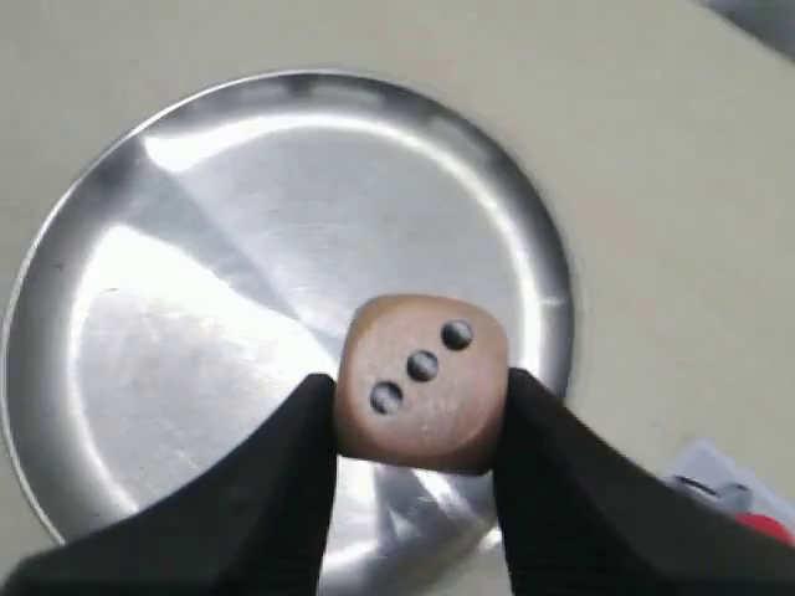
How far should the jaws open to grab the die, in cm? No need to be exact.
3 cm
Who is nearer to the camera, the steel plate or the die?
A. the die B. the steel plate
A
